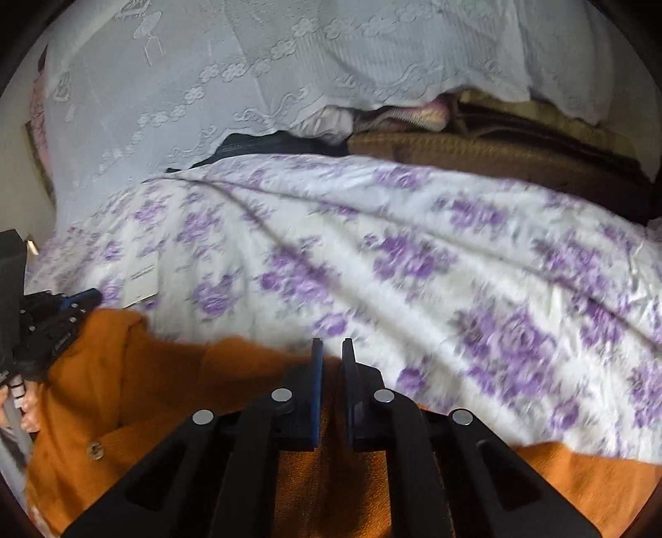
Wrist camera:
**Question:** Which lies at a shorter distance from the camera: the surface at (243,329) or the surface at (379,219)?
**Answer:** I'd say the surface at (243,329).

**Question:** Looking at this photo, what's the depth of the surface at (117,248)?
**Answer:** It's 27.1 cm away.

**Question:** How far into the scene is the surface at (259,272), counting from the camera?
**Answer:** Somewhere near 19.6 cm.

